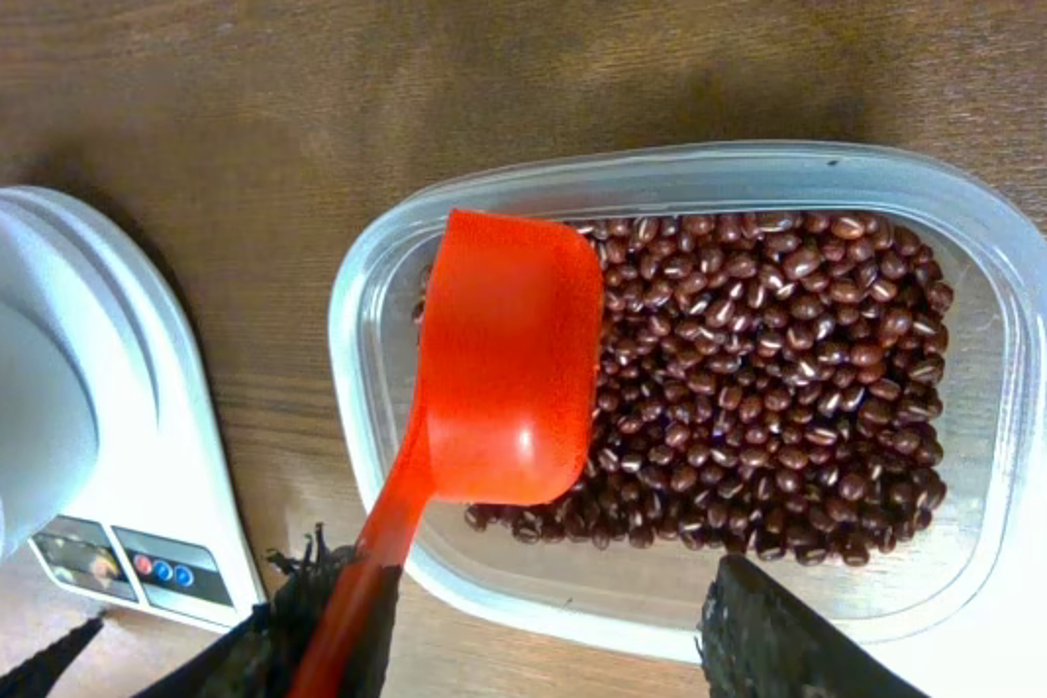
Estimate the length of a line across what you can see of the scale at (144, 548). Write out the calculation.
Real size ≈ 22.3 cm
Opposite edges: (7, 189), (188, 622)
Apparent size = √((188 − 7)² + (622 − 189)²) = 469 px
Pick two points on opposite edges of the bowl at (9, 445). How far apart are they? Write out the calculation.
Real size ≈ 9.4 cm
Opposite edges: (9, 308), (9, 555)
Apparent size = 555 − 308 = 247 px
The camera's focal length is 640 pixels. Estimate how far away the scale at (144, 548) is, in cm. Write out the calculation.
Distance = focal length × real size ÷ apparent size = 640 × 22.3 ÷ 469 = 30.4 cm
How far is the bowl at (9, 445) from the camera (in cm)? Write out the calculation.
Distance = focal length × real size ÷ apparent size = 640 × 9.4 ÷ 247 = 24.4 cm
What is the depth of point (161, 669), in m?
0.382
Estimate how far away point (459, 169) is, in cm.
21.8
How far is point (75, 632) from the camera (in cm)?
37.4
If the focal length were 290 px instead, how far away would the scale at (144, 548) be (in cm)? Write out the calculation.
Distance = focal length × real size ÷ apparent size = 290 × 22.3 ÷ 469 = 13.8 cm
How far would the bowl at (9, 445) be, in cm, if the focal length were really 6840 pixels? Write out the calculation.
Distance = focal length × real size ÷ apparent size = 6840 × 9.4 ÷ 247 = 260.3 cm
